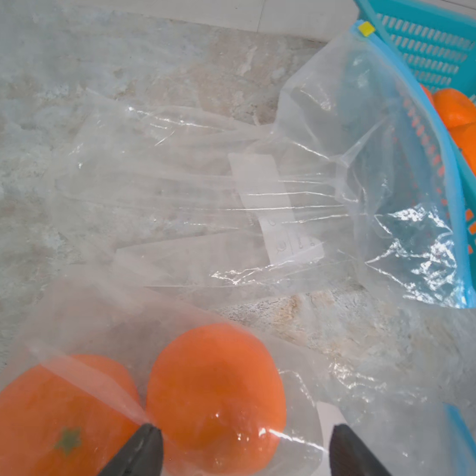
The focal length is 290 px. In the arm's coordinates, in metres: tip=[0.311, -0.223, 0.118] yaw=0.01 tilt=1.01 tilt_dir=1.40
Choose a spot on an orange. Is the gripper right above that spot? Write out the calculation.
Orange: at (230, 430)
Where the gripper would land: (221, 431)
Offset right in the image ≈ 0.005 m
Offset up in the image ≈ 0.000 m
Image right, in the arm's axes = (cos(yaw), sin(yaw)) = (cos(0.01), sin(0.01)) = (1.000, 0.010)
Image up, in the arm's axes = (-sin(yaw), cos(yaw)) = (-0.010, 1.000)
Move = offset right × image right + offset up × image up = 0.005 × (1.000, 0.010) + 0.000 × (-0.010, 1.000) = (0.005, 0.000) m
New position = tip + move = (0.311, -0.223) + (0.005, 0.000) = (0.316, -0.223) m
Distance to move = √(0.005² + 0.000²) = 0.005 m
Lined up (within 0.02 m)? 0.005 < 0.02, so yes
